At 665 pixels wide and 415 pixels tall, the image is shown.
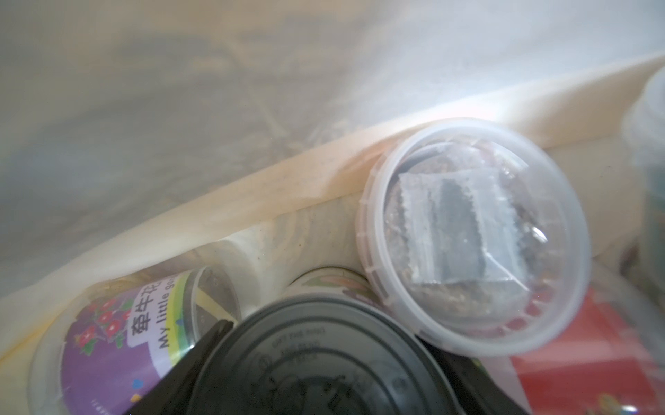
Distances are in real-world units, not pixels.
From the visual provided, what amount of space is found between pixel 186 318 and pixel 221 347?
0.174 feet

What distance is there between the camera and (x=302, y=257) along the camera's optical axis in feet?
0.522

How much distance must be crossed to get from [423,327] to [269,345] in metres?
0.049

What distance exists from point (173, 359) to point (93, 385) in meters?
0.036

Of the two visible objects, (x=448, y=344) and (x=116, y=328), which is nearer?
(x=448, y=344)

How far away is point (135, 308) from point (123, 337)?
0.038ft

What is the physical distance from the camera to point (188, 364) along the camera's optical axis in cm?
7.0

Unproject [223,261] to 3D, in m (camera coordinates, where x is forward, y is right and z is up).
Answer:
(0.167, -0.074, -0.040)

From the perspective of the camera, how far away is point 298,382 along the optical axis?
0.062m

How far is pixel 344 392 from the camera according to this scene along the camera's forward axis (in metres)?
0.060

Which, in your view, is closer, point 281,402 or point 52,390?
point 281,402

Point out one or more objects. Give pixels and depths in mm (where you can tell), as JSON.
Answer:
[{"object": "grey-lidded seed jar", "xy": [323, 367]}, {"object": "clear-lidded jar", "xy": [471, 233]}, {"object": "purple-labelled jar", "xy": [118, 341], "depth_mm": 103}]

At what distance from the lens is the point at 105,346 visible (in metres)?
0.104

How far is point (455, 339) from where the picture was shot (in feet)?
0.240

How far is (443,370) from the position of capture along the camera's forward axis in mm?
73

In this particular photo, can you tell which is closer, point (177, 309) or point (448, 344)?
point (448, 344)

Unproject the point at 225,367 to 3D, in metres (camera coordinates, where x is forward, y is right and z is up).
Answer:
(0.063, -0.027, -0.042)

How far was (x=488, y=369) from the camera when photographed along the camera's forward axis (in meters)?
0.094
